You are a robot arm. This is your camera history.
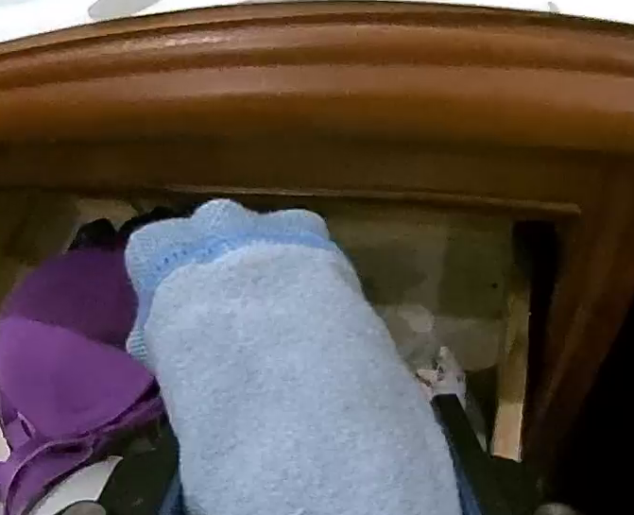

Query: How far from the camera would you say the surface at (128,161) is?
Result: 208 millimeters
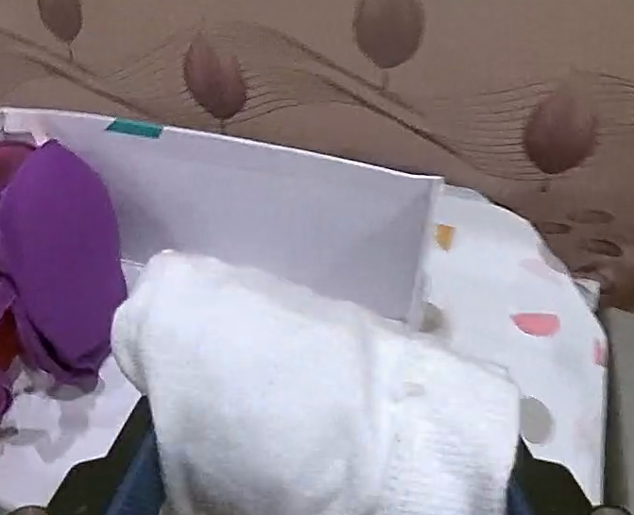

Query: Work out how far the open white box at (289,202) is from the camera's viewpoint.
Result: 341 millimeters
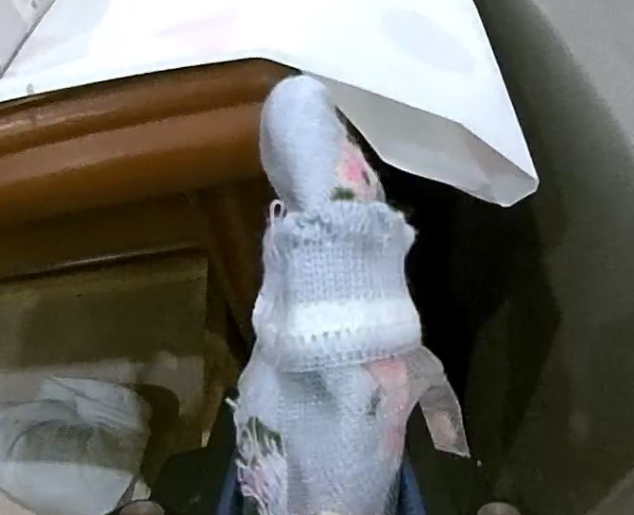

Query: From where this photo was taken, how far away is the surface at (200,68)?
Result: 122 millimeters
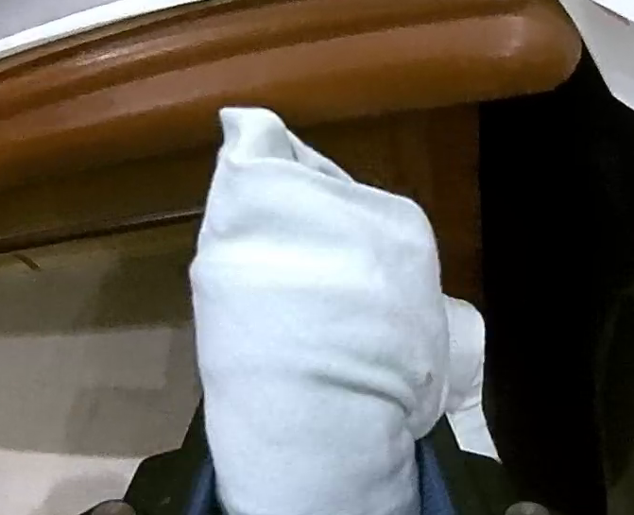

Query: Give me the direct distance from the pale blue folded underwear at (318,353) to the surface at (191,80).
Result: 62 millimeters
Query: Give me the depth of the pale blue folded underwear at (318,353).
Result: 90 millimeters
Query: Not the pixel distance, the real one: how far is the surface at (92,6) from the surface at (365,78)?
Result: 67 millimeters
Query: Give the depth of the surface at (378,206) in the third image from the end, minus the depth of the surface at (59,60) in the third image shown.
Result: 197 millimeters
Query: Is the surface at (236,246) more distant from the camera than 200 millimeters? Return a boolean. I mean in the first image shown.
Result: False
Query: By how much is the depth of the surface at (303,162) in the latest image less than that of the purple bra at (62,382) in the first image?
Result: 159 millimeters
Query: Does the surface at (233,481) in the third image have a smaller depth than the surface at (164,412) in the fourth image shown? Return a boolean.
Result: True
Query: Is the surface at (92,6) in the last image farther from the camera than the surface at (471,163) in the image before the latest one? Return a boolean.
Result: False
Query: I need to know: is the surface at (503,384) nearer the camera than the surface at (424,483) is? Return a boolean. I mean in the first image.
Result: False
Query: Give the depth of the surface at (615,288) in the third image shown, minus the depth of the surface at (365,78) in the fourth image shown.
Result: 40 millimeters
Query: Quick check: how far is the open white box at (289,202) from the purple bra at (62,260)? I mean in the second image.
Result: 134 millimeters
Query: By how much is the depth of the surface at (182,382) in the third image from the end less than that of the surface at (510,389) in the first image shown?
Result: 118 millimeters
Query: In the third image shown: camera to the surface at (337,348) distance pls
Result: 87 millimeters
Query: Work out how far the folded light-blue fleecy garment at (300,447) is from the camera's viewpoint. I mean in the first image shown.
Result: 85 millimeters
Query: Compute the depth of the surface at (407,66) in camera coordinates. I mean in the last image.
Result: 106 millimeters
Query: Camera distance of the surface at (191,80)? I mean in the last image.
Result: 114 millimeters
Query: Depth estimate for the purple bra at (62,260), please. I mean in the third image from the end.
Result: 296 millimeters
